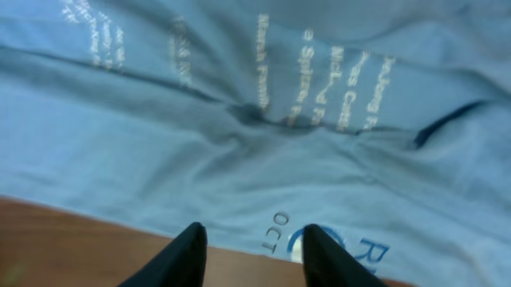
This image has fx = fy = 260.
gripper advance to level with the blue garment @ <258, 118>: 12.2 centimetres
